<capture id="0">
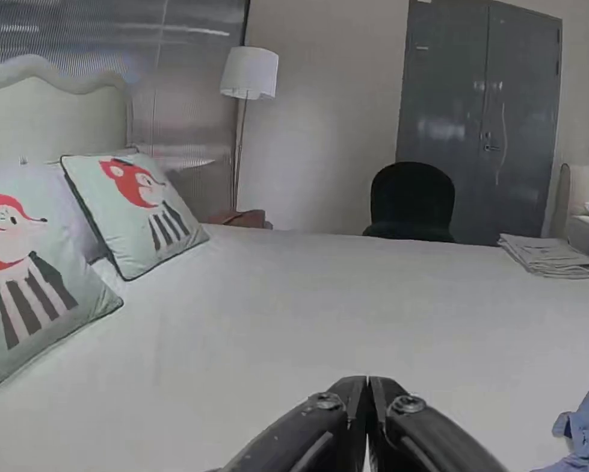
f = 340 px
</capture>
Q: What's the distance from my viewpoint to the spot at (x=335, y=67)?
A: 2.54 m.
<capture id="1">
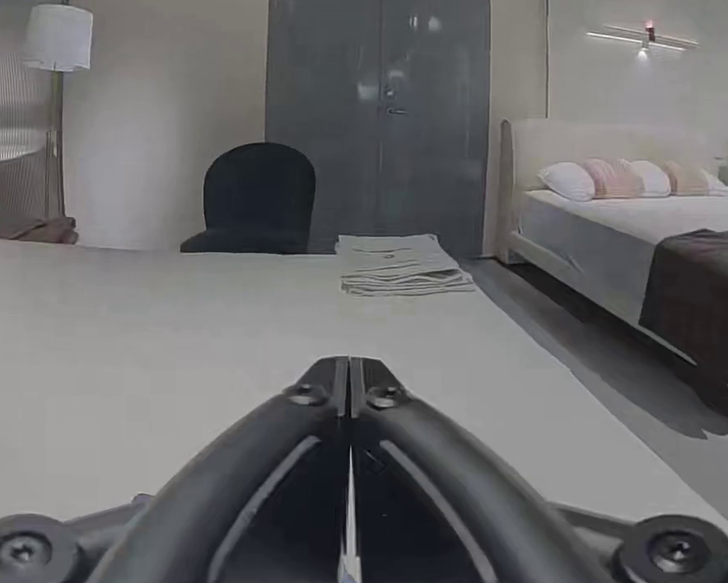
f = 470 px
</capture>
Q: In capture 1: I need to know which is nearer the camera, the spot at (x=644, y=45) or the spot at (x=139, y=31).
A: The spot at (x=139, y=31).
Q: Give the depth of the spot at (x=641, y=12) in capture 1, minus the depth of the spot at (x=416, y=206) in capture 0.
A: 0.84 m.
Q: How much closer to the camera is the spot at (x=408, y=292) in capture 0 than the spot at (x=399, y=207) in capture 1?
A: 2.14 m.
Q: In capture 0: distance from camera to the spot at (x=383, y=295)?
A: 0.78 m.
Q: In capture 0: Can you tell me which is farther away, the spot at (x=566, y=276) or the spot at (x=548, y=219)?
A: The spot at (x=548, y=219).
